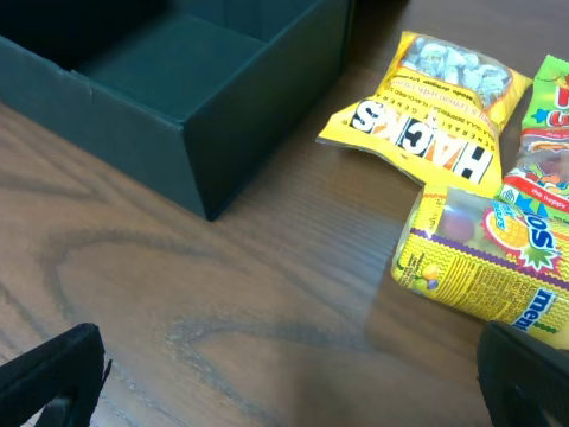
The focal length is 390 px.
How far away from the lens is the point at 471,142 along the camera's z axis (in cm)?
23.3

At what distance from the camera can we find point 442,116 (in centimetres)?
23.9

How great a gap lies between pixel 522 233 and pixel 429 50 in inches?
7.30

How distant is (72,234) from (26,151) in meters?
0.09

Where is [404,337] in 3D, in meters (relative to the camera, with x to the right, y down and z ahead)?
(0.062, 0.064, 0.197)

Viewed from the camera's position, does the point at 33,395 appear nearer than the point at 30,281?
Yes

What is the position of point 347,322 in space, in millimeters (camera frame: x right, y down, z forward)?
(33, 57, 202)

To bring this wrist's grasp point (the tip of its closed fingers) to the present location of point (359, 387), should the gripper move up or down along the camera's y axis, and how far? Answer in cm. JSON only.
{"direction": "down", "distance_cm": 4.9}

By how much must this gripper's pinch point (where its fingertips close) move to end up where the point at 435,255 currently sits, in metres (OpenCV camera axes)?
(0.067, -0.016, 0.076)

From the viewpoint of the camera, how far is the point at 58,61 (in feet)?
1.00

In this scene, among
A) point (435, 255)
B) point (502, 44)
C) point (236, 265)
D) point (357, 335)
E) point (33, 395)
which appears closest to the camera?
point (33, 395)

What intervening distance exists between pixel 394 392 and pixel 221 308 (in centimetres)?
9.5

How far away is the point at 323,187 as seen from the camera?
25.2cm

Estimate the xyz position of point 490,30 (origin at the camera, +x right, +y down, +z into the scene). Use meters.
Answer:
(0.196, -0.175, 0.362)

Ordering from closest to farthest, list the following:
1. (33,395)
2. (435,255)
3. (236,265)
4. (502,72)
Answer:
(33,395) < (435,255) < (236,265) < (502,72)

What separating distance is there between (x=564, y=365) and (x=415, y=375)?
0.423 ft

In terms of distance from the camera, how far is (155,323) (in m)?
0.20

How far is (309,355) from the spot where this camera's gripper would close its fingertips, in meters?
0.10

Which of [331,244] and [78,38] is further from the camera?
[78,38]

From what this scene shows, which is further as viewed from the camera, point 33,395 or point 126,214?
point 126,214

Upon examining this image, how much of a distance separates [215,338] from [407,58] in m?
0.23

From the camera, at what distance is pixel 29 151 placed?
0.27 metres

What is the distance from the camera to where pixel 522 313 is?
0.551ft

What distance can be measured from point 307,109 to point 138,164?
0.13 metres

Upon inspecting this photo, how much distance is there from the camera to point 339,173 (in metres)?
0.26

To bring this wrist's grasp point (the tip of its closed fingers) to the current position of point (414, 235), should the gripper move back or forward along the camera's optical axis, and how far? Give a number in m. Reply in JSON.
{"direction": "forward", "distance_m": 0.079}

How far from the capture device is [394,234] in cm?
23.2
